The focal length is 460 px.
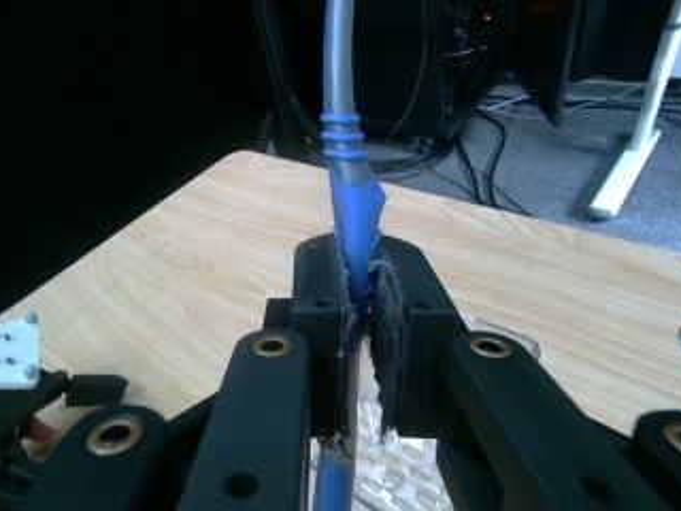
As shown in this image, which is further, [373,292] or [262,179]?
[262,179]

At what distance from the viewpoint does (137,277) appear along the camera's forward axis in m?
0.462

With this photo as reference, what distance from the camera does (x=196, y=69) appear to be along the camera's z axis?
4.102ft

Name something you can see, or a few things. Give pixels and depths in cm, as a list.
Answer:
- blue toothbrush (352, 203): 9.7 cm

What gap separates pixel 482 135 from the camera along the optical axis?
1.801 meters

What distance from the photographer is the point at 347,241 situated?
9.9 centimetres

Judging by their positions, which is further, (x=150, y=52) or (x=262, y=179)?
(x=150, y=52)

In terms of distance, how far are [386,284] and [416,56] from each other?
4.950 feet

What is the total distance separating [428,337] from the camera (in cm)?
7.7

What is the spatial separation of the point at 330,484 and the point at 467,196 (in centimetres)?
149.9

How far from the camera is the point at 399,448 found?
0.292 metres

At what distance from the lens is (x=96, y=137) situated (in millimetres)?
1043

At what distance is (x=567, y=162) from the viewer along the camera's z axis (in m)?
1.579

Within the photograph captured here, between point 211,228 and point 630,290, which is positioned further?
point 211,228

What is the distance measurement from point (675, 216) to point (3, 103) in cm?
164.5

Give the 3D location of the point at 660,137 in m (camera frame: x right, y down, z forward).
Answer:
(1.064, -0.394, 1.609)

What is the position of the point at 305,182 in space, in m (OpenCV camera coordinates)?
(-0.043, -0.088, 0.552)

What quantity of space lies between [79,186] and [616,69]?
6.586 feet
